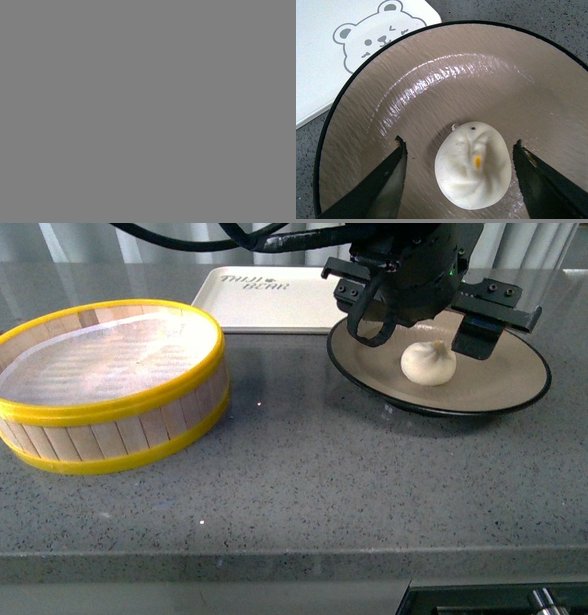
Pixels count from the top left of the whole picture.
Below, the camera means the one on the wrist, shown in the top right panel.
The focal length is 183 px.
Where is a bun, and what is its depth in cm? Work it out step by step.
Pixel: (473, 165)
Edge pixels: (460, 125), (484, 207)
Apparent span = sqrt((484 - 460)^2 + (207 - 125)^2) = 85 px
Physical span: about 5.9 cm
Distance from the camera = focal length * physical span / apparent span = 183 * 5.9 / 85 = 12.7 cm
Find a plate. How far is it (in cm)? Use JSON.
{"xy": [478, 77], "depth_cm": 16.8}
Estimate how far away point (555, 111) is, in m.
0.151
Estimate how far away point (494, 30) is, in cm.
15.9
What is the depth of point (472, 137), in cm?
13.1
